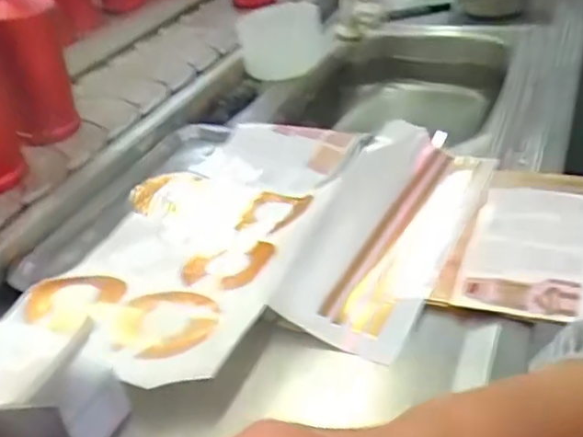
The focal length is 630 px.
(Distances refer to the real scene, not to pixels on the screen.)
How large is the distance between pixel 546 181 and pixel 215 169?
353 millimetres

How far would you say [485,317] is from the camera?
1.630 ft

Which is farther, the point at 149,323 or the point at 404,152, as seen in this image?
the point at 404,152

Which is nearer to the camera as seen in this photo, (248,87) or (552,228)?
(552,228)

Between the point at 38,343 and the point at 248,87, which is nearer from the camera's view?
the point at 38,343

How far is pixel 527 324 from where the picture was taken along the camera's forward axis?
19.10 inches

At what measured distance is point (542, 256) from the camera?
542 mm

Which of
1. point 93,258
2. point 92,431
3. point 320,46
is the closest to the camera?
point 92,431

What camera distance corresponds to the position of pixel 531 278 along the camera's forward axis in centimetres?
52.0

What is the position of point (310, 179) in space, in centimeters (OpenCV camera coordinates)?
(2.0, -4.2, 69.5)

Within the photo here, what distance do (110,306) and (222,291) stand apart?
0.319ft

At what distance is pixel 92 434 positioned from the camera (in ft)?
1.440

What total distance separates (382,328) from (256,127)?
14.02 inches

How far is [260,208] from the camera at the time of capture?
653mm

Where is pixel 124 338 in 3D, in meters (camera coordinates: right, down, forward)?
(-0.130, 0.093, 0.481)

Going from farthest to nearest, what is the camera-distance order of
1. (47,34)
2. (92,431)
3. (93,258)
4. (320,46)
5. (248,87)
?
(320,46) → (248,87) → (47,34) → (93,258) → (92,431)

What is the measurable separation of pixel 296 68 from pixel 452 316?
0.736 m

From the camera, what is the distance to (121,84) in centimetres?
90.9

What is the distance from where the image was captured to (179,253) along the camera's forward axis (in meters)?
0.635

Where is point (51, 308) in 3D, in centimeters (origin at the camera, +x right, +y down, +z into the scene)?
(-20.8, 7.8, 53.1)

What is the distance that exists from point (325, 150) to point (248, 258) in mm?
193

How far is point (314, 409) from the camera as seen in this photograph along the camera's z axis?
1.582 ft

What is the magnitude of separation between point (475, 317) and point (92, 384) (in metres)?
0.293
